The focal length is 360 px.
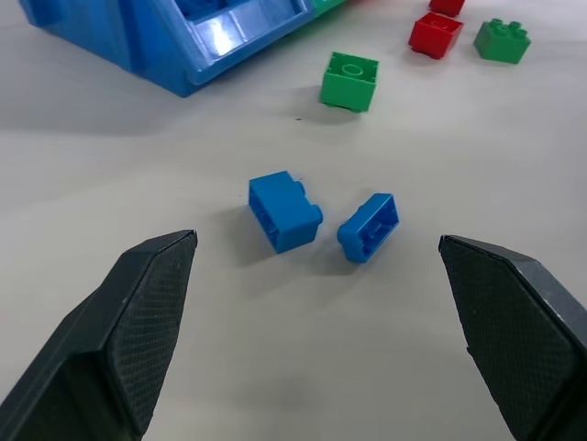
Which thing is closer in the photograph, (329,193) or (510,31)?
(329,193)

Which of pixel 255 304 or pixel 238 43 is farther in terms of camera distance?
pixel 238 43

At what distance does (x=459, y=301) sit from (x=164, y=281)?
0.238ft

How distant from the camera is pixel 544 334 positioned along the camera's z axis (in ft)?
0.204

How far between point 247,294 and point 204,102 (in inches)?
5.49

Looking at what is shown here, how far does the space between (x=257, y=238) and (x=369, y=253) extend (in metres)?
0.049

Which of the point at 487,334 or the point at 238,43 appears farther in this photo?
the point at 238,43

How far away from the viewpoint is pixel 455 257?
0.312ft

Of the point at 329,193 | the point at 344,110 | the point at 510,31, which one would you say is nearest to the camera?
the point at 329,193

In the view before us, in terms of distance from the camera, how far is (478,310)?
0.083 meters

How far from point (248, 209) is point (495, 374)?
123 mm

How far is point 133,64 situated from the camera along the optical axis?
0.725ft

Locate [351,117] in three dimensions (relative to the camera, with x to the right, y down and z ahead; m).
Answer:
(0.038, -0.068, 0.233)

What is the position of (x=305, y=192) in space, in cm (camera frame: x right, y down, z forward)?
(0.7, -1.5, 18.5)

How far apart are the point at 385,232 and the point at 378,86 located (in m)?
0.143

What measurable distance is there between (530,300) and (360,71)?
201mm

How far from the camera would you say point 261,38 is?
230 millimetres

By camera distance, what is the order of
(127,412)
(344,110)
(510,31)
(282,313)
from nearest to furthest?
(127,412) < (282,313) < (344,110) < (510,31)

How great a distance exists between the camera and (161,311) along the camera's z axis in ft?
0.248

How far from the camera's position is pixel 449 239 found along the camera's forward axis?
98 millimetres

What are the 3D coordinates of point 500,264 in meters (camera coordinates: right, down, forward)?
(0.043, 0.009, 0.075)

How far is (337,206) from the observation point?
0.594 feet

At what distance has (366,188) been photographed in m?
0.192
